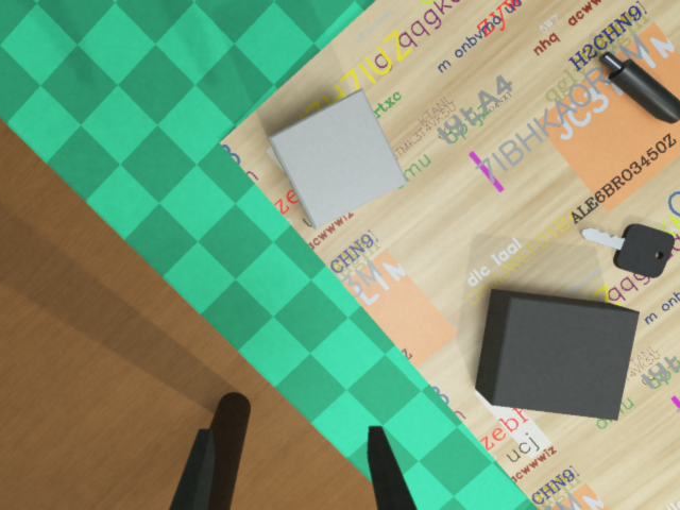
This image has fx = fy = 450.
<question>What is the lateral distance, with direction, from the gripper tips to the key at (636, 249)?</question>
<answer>Approximately 182mm to the right.</answer>
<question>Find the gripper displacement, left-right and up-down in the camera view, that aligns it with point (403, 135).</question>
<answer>The move is 60mm to the right and 86mm up.</answer>
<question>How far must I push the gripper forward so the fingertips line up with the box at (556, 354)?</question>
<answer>About 72mm.</answer>
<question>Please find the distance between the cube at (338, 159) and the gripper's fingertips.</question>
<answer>Distance is 114mm.</answer>
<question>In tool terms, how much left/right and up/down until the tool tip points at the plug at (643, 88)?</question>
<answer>Move the gripper 173mm to the right and 109mm up.</answer>
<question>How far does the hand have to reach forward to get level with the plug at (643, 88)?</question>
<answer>116mm along the approach axis.</answer>
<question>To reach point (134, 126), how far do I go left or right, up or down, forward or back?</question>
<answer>The fingertips need to go 82mm to the left, 89mm up and 132mm forward.</answer>
